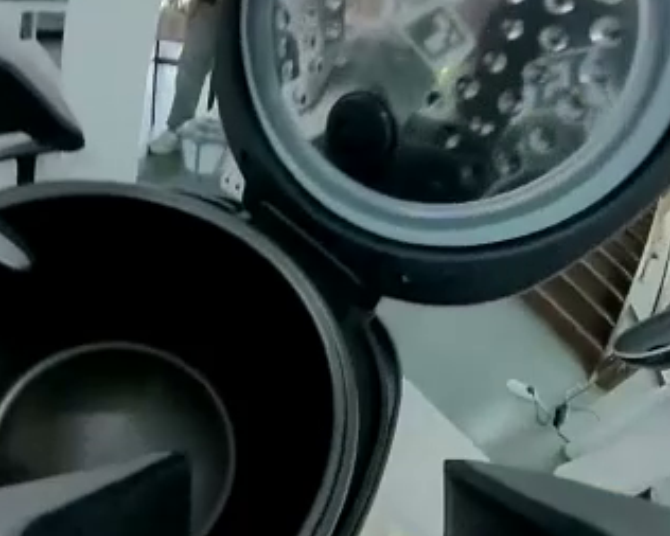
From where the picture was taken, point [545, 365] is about 1.63 m away.
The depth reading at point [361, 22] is 0.15 m.
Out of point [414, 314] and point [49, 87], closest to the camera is point [49, 87].
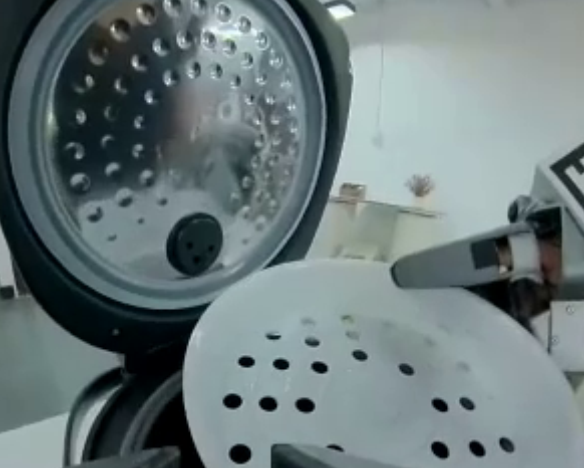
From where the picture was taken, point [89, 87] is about 0.13 m away.
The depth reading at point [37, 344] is 1.14 m.
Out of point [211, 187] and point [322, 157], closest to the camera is point [211, 187].
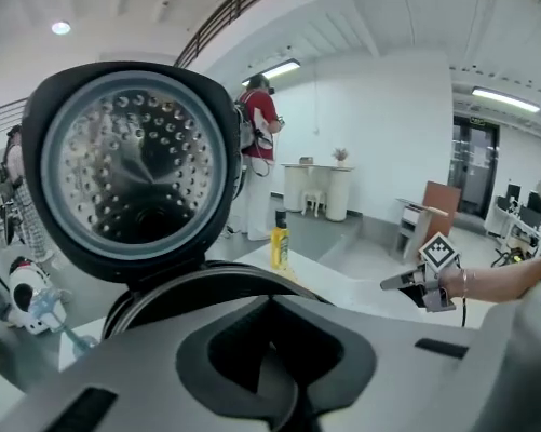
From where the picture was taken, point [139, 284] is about 0.18 m away.
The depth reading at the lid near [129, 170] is 0.15 m.
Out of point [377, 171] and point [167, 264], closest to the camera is point [167, 264].
